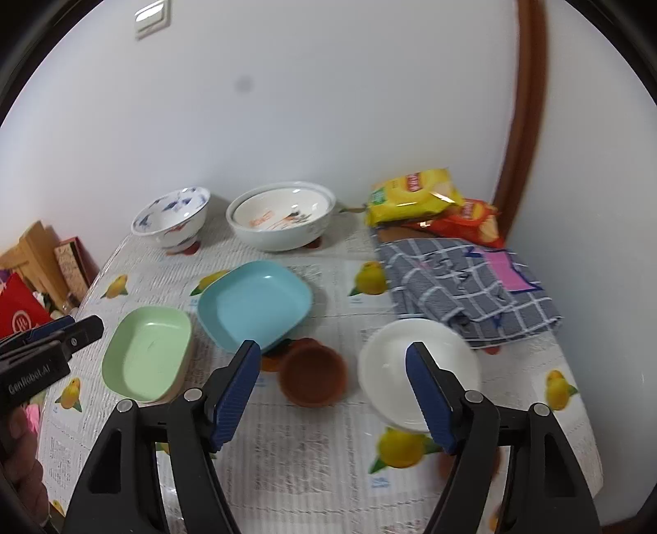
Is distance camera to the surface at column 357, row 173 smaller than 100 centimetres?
Yes.
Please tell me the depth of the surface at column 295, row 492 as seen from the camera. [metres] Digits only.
0.178
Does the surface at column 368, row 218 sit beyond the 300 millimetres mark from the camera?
Yes.
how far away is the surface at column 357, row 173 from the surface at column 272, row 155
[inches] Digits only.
7.3
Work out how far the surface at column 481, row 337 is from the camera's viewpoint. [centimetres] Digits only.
28.6
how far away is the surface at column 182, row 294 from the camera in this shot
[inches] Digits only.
14.0
